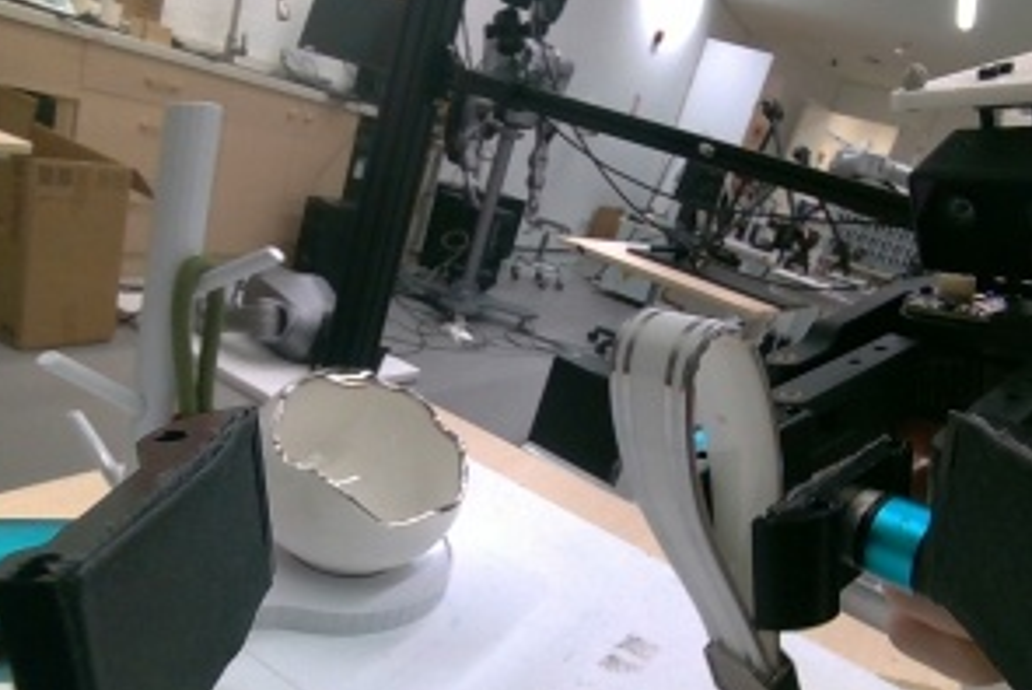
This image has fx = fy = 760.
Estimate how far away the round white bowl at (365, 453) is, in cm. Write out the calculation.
Real size ≈ 12.7 cm
Edge pixels: (361, 377), (372, 573)
Size in pixels = √((372 - 361)² + (573 - 377)²) = 196 px
Distance = focal length · real size / size in pixels = 760 · 12.7 / 196 = 49.2 cm
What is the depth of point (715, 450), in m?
0.127
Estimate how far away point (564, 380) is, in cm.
233.4
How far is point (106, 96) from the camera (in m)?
2.435
